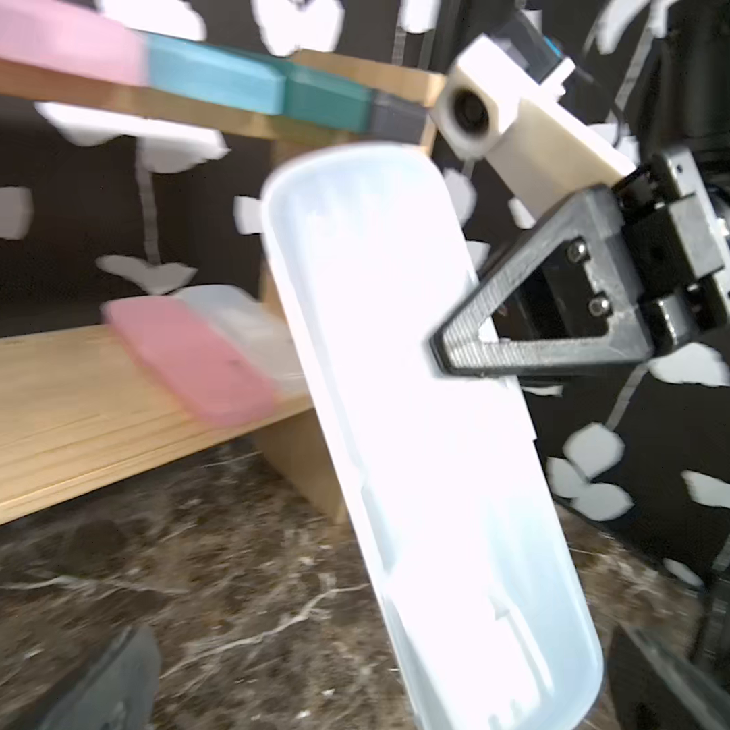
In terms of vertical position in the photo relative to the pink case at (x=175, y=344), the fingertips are further down.
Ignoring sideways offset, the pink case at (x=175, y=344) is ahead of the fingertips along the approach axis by 32.5 cm.
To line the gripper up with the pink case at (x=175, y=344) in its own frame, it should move 19.5 cm left and 6.1 cm down.
